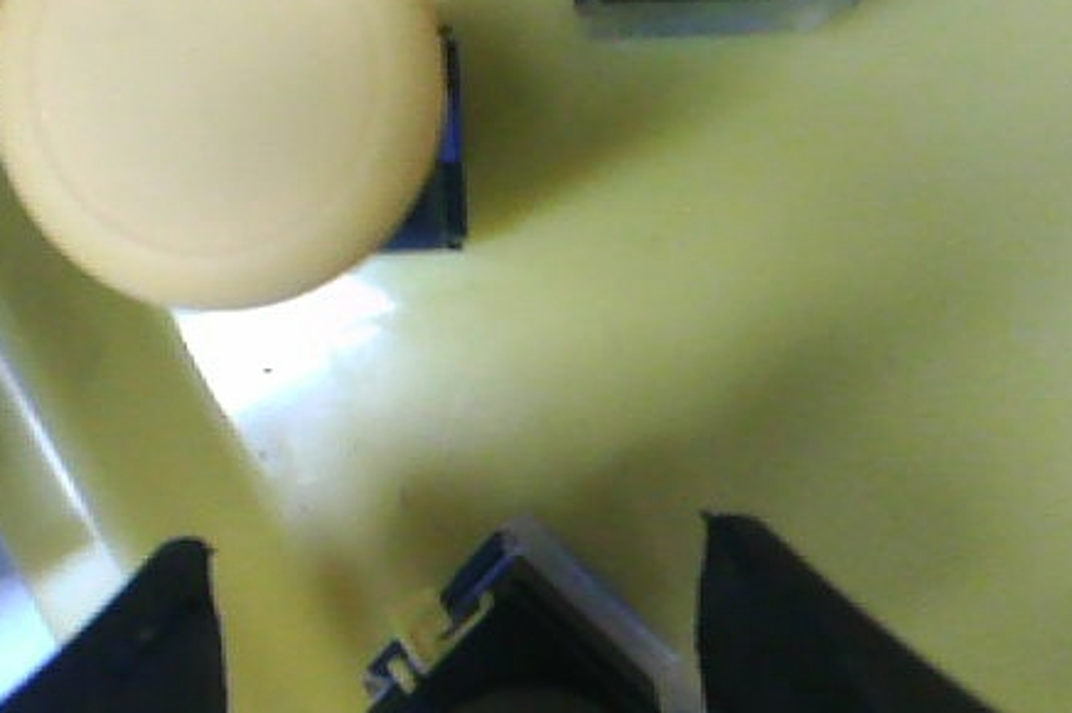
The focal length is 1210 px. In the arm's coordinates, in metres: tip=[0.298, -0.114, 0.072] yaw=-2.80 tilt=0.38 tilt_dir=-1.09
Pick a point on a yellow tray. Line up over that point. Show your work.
Yellow tray: pixel (883, 281)
Spot straight below the gripper: (495, 527)
Gap right in the picture ≈ 0.056 m
Gap up in the picture ≈ 0.033 m
Picture right, in the arm's axes = (cos(yaw), sin(yaw)) = (cos(-2.80), sin(-2.80)) = (-0.942, -0.335)
Picture up, in the arm's axes = (-sin(yaw), cos(yaw)) = (0.335, -0.942)
Move = gap right · picture right + gap up · picture up = 0.056 · (-0.942, -0.335) + 0.033 · (0.335, -0.942) = (-0.042, -0.050) m
Target = tip + move = (0.298, -0.114) + (-0.042, -0.050) = (0.256, -0.164) m
Distance to move = √((-0.042)² + (-0.050)²) = 0.065 m
Already lined up (within 0.02 m)? 0.065 ≥ 0.02, so no
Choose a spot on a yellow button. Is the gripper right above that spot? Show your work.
Yellow button: pixel (217, 55)
Spot straight below the gripper: (495, 527)
Gap right in the picture ≈ -0.020 m
Gap up in the picture ≈ 0.052 m
Picture right, in the arm's axes = (cos(yaw), sin(yaw)) = (cos(-2.80), sin(-2.80)) = (-0.942, -0.335)
Picture up, in the arm's axes = (-sin(yaw), cos(yaw)) = (0.335, -0.942)
Move = gap right · picture right + gap up · picture up = -0.020 · (-0.942, -0.335) + 0.052 · (0.335, -0.942) = (0.036, -0.042) m
Target = tip + move = (0.298, -0.114) + (0.036, -0.042) = (0.334, -0.156) m
Distance to move = √(0.036² + (-0.042)²) = 0.055 m
Lined up (within 0.02 m)? 0.055 ≥ 0.02, so no
